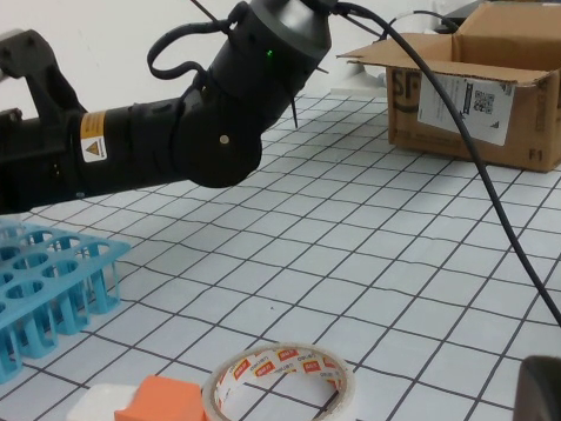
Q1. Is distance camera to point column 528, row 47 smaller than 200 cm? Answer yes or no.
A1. Yes.

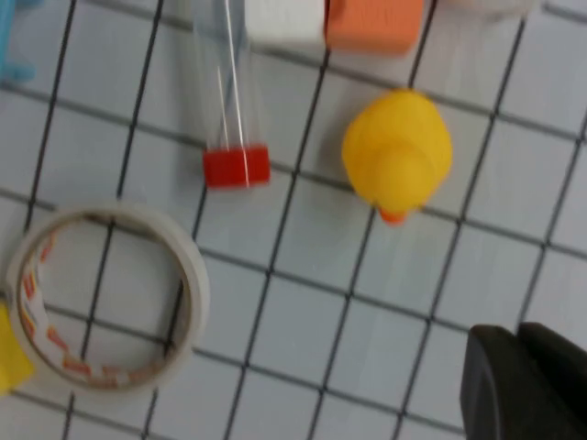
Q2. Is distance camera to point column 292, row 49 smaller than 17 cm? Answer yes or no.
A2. No.

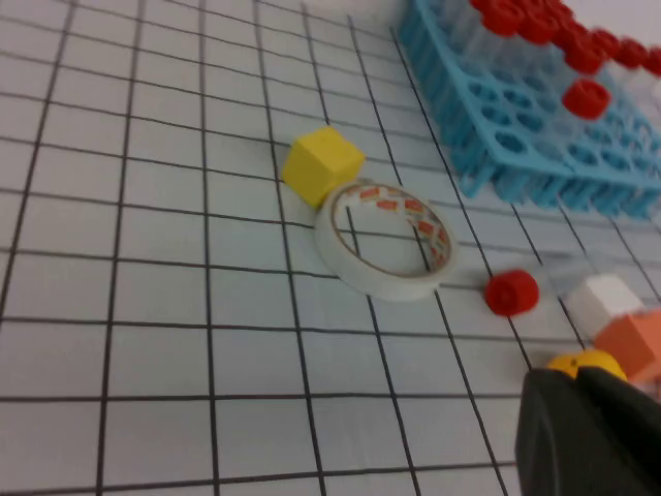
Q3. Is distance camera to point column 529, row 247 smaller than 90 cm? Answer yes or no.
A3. Yes.

